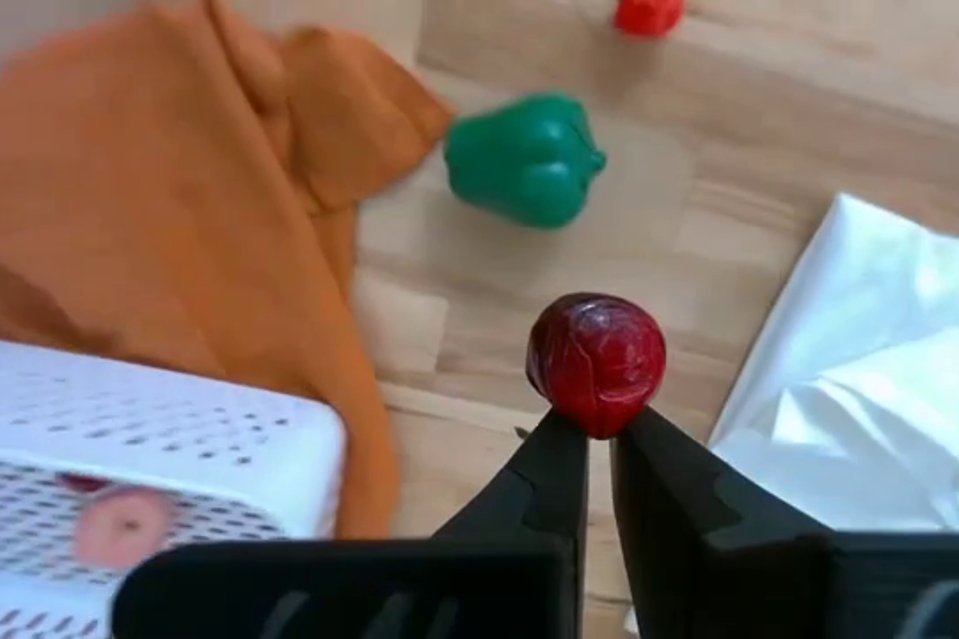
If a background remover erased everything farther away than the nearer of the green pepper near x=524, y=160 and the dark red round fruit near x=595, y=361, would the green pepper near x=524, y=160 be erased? Yes.
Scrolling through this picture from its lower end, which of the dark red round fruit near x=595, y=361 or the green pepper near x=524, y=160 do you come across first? The dark red round fruit.
